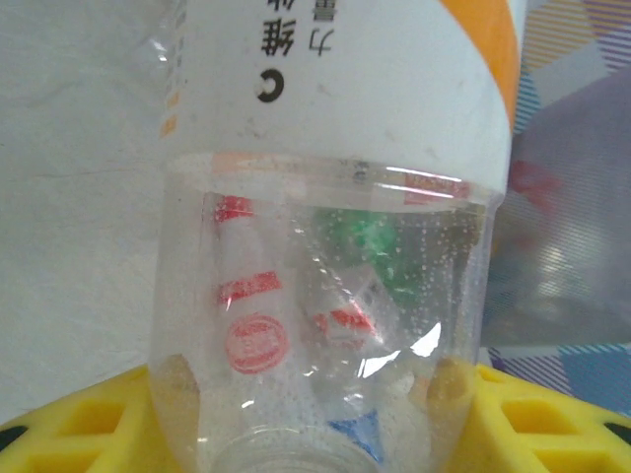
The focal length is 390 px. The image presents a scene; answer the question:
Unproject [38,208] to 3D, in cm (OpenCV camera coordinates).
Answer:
(-15.5, -1.7, 21.9)

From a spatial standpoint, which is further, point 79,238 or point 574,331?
point 574,331

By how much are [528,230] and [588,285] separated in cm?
6.0

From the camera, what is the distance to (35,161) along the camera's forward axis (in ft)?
0.73

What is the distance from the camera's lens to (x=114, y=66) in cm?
27.6

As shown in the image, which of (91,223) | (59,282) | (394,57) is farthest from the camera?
(91,223)

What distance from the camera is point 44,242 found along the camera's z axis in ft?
0.71

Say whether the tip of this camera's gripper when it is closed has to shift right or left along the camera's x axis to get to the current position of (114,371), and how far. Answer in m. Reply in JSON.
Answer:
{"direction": "left", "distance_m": 0.115}

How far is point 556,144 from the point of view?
0.33 meters

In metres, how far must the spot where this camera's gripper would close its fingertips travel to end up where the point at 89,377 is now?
0.18

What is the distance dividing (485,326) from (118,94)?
0.38 m

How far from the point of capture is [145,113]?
28.4cm

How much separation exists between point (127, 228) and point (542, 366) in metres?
0.66

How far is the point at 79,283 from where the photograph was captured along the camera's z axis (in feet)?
0.73

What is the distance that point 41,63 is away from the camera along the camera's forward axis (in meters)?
0.24

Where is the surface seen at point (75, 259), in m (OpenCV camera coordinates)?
(-0.137, 0.013, 0.225)

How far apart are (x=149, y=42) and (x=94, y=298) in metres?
0.20

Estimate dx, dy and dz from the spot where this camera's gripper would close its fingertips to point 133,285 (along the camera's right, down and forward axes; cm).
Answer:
(-11.3, -0.5, 15.2)

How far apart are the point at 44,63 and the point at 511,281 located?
0.39 meters

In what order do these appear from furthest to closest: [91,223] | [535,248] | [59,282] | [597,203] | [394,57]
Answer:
1. [535,248]
2. [597,203]
3. [91,223]
4. [59,282]
5. [394,57]

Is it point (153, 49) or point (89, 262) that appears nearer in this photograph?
point (89, 262)

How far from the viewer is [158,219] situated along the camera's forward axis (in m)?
0.27

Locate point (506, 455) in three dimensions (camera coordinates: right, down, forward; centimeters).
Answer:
(3.1, 3.4, 5.9)

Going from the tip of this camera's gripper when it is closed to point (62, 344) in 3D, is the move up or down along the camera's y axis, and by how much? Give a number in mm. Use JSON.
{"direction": "down", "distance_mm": 23}

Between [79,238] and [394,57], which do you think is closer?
[394,57]

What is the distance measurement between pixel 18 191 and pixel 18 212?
1.2 cm

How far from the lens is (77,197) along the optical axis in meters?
0.23
